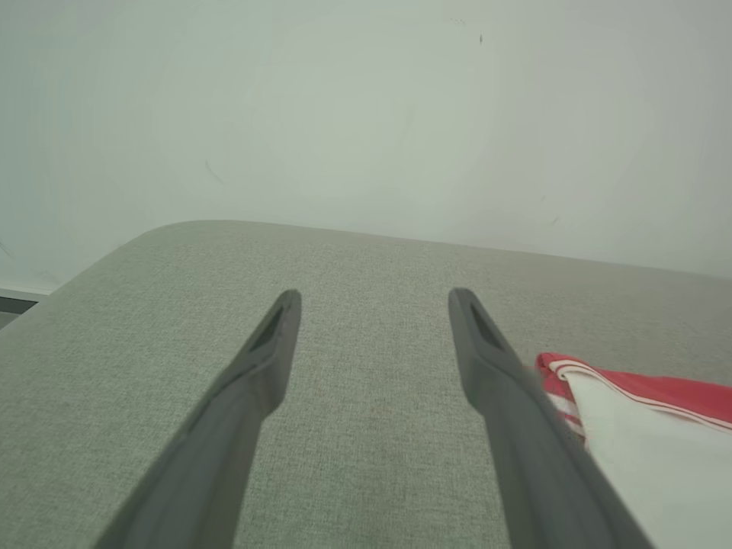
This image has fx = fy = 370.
camera to the spot at <17, 500> distance pls
(A) 27.4 cm
(B) 43.3 cm
(C) 68.2 cm
(D) 17.4 cm
-> D
camera to the garment located at <682, 457> distance pls
(A) 89.3 cm
(B) 20.6 cm
(C) 42.9 cm
(D) 9.9 cm
-> B
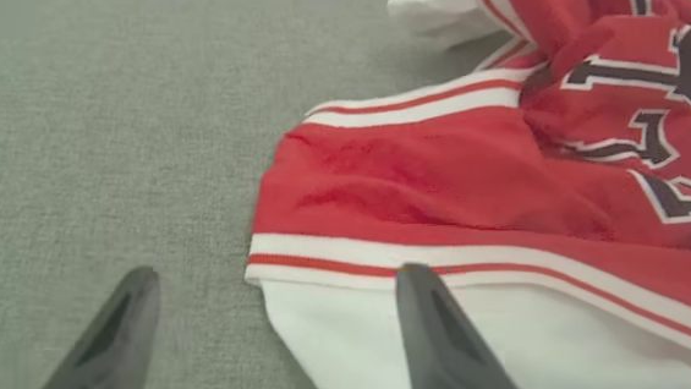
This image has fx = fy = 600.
camera to the spot at <136, 171> distance pls
(A) 21.7 cm
(B) 30.7 cm
-> A
camera to the spot at <610, 250> distance pls
(A) 20.0 cm
(B) 55.3 cm
(C) 33.2 cm
(D) 92.0 cm
-> A
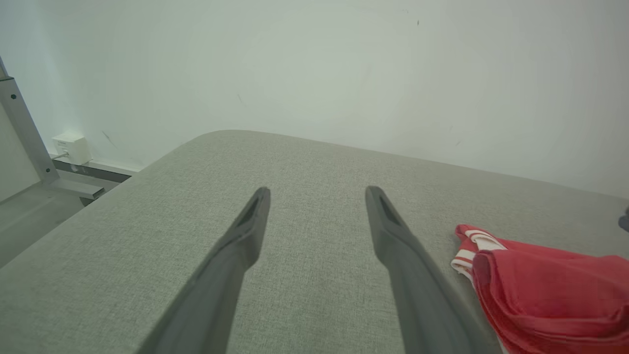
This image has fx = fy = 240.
camera to the garment located at <540, 280> distance pls
(A) 9.0 cm
(B) 19.2 cm
-> B
camera to the spot at <473, 34> distance pls
(A) 50.1 cm
(B) 88.9 cm
(C) 28.2 cm
(D) 157.9 cm
-> A
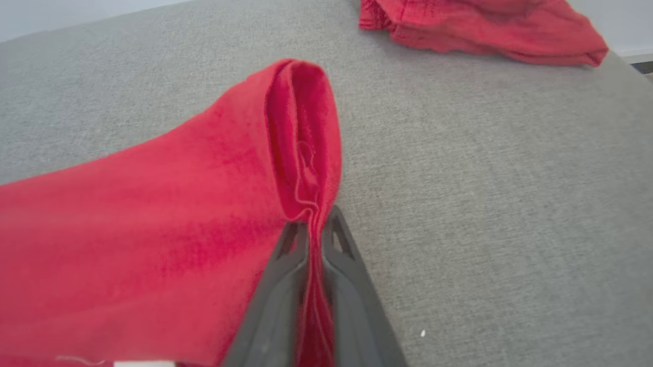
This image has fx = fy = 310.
camera to the spot at <383, 265> distance pls
(A) 67.3 cm
(B) 38.9 cm
(C) 13.0 cm
(D) 22.5 cm
-> C
camera to the garment located at <115, 238> distance pls
(A) 13.6 cm
(B) 19.3 cm
-> A
